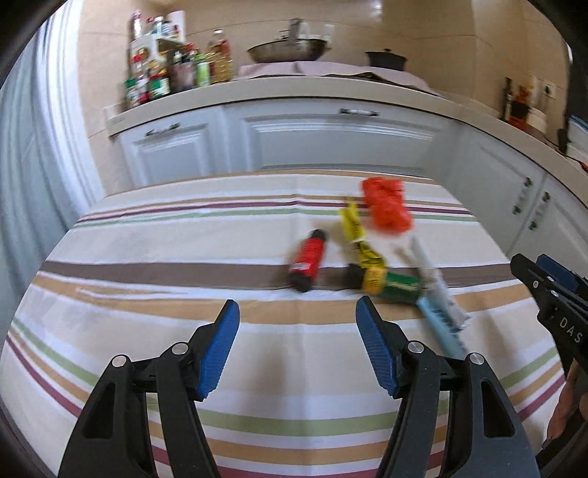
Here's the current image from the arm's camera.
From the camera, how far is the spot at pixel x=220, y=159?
24.9 inches
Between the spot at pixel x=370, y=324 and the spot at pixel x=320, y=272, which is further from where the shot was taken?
the spot at pixel x=320, y=272
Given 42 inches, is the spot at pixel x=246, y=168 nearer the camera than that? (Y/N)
Y
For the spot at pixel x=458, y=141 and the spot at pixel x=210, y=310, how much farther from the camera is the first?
16.9 inches
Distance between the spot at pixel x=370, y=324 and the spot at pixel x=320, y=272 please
4.5 inches
